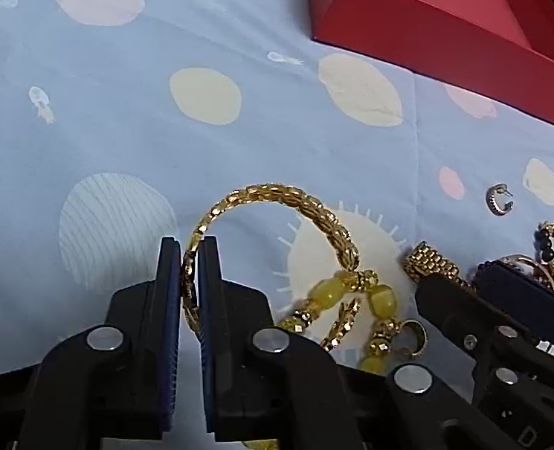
- distance from the point at x=288, y=76 to the point at x=11, y=66? Report lengths in cm. No need to be exact.
- 13 cm
- Estimate depth: the point at x=240, y=422. Report lengths in cm. No need to be exact.
- 7 cm
- Work out how far the point at x=535, y=132 is from the point at x=30, y=77. Report lengths in cm. No need to be exact.
- 32 cm
- How far apart are the point at x=395, y=153 and the point at x=240, y=422 in real space, point to point? Report lengths in cm. No need to be exact.
- 18 cm
- Now determine: the point at x=395, y=153 or the point at x=30, y=77, which is farther from the camera?
- the point at x=395, y=153
- Depth of the point at x=535, y=132 from the viewer? Report lengths in cm. No need to be exact.
- 29 cm
- Quick one: depth of the point at x=11, y=66? Report lengths in cm. No need to be exact.
- 17 cm
